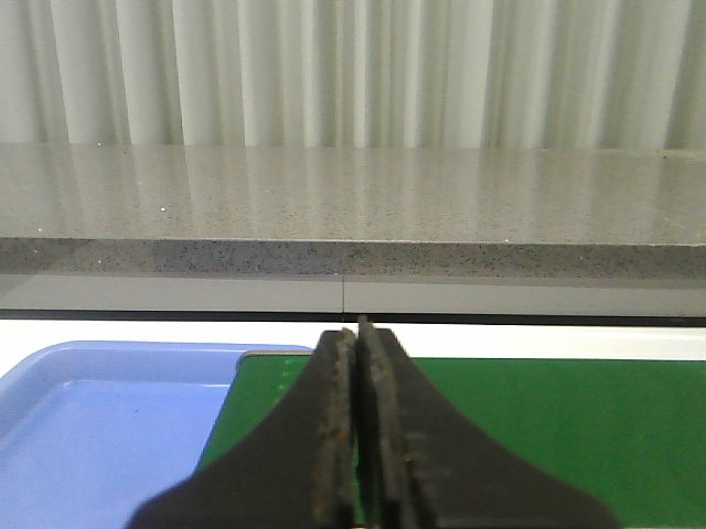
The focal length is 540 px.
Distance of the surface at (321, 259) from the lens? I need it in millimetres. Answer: Around 572 millimetres.
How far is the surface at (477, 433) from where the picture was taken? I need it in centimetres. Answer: Close to 7.5 centimetres.
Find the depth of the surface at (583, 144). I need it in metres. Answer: Estimated at 1.073 metres.
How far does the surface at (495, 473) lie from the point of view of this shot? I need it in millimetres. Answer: 65 millimetres, roughly.
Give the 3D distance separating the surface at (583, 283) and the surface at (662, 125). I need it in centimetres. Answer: About 63.6 centimetres, straight-line.
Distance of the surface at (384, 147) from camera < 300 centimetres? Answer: Yes
